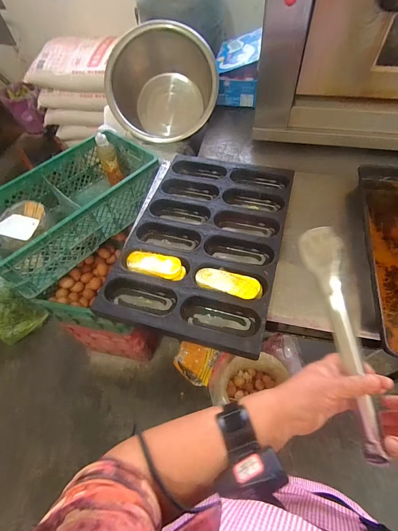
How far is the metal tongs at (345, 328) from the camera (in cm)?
35.0
